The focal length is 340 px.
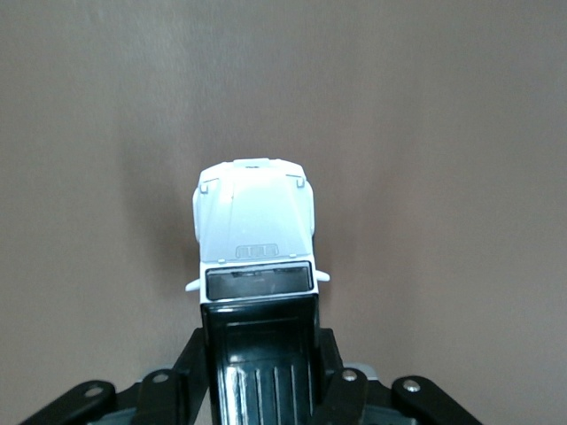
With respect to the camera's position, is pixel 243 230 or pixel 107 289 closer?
pixel 243 230

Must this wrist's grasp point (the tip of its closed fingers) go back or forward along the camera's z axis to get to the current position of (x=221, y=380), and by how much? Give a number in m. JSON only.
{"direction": "back", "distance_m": 0.036}

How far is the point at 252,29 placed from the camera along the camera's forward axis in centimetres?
15.9

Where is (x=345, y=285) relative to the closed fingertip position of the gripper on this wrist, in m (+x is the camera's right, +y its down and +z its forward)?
(0.042, -0.026, 0.016)

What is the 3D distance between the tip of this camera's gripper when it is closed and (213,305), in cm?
5.0

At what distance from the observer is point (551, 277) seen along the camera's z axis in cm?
19.6

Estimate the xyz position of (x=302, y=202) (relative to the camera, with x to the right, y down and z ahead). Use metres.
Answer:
(0.007, -0.006, 0.147)

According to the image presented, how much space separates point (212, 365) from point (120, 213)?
8.3cm

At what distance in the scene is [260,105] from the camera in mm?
164

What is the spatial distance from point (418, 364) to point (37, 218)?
0.683ft

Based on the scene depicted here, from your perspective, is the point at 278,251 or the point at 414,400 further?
the point at 278,251

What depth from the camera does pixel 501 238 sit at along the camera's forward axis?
0.620 feet

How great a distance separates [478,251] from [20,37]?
244 mm

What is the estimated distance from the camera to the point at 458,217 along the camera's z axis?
7.24 inches

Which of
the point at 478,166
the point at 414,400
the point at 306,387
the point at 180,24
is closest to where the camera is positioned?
the point at 414,400

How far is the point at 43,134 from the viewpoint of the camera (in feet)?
0.501

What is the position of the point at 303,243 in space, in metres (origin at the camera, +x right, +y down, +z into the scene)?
(0.007, 0.011, 0.142)

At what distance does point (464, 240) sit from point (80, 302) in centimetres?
19.9

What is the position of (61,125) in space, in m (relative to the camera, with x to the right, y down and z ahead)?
(-0.101, -0.041, 0.153)

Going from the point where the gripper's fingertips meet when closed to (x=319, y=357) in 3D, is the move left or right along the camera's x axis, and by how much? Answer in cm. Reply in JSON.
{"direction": "right", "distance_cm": 2.3}

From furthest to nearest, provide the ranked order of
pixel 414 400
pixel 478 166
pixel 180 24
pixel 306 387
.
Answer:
pixel 478 166 > pixel 180 24 > pixel 306 387 > pixel 414 400

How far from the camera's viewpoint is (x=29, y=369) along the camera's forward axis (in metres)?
0.164

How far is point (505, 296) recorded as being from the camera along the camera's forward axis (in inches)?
7.61

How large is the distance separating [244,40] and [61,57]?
81 millimetres

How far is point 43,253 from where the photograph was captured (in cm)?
15.8

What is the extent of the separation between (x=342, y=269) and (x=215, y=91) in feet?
0.354

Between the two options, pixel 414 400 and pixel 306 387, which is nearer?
pixel 414 400
